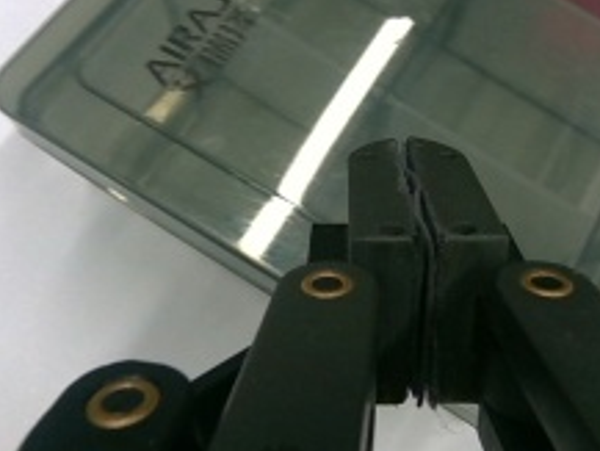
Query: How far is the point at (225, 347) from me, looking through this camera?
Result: 162 mm.
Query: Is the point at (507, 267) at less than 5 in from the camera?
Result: Yes.
